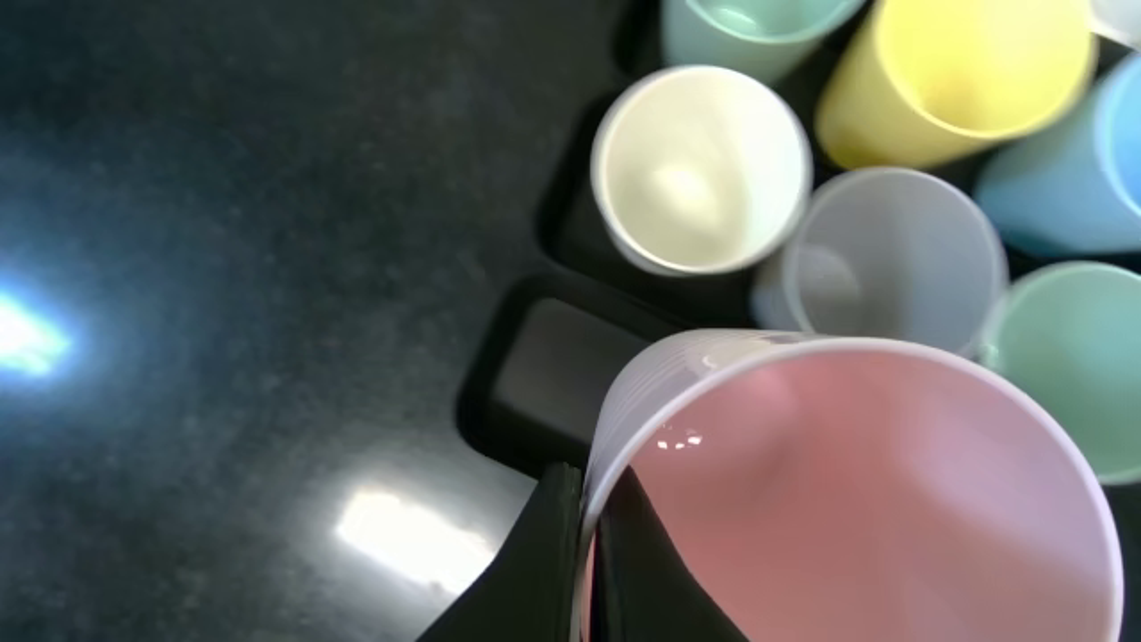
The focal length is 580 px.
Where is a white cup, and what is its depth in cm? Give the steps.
Location: (701, 170)
Opposite edges: (592, 171), (810, 171)
Size in pixels = 810 - 592 = 218 px
Real size ≈ 7.9 cm
Depth = focal length · real size / size in pixels = 580 · 7.9 / 218 = 21.0 cm
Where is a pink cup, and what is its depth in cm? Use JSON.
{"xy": [854, 500], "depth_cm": 11.8}
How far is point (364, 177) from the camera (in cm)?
30.3
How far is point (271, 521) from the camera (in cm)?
28.6
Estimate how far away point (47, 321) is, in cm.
30.0
